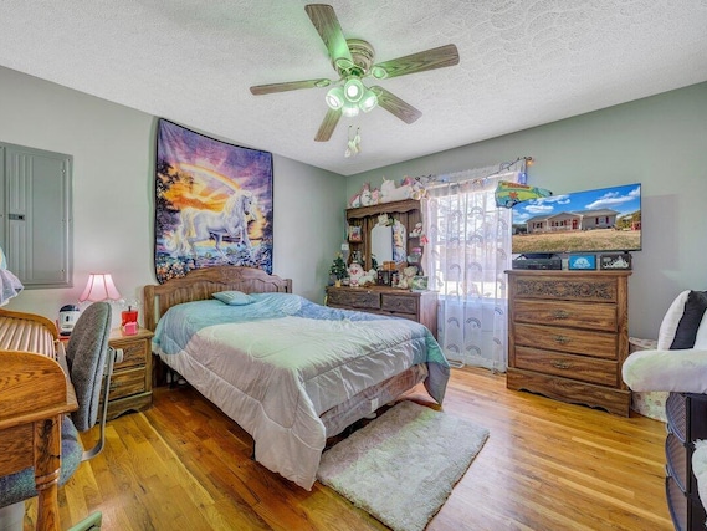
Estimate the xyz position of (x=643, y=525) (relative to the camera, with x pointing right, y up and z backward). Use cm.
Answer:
(134, -120, -148)

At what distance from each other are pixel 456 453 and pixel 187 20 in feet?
10.1

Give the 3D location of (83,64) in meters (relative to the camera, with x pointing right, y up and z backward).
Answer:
(-1.93, 1.44, -2.13)

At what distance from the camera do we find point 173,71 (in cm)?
222

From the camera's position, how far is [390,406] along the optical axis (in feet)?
8.63

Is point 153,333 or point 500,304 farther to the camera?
point 500,304

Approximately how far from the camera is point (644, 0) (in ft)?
5.54

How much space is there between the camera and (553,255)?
3013 millimetres

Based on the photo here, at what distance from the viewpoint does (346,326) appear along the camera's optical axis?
2.61 meters

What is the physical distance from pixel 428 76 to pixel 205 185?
2.43m

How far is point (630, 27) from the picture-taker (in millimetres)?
1883

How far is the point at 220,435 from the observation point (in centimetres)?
216

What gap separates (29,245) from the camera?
2298 mm

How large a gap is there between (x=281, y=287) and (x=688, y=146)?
412 cm

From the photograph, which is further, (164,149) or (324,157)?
(324,157)

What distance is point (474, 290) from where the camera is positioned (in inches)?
145

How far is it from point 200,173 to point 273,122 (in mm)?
976

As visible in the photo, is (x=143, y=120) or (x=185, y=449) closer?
(x=185, y=449)

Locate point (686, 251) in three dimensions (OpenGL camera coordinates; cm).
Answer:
(269, 11, -260)

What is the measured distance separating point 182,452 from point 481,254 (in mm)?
3364

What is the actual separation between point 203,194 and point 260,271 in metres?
1.09

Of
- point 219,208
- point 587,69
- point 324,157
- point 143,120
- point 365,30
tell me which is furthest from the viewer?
point 324,157

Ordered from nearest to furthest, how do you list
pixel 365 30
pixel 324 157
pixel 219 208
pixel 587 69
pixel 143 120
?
pixel 365 30 → pixel 587 69 → pixel 143 120 → pixel 219 208 → pixel 324 157
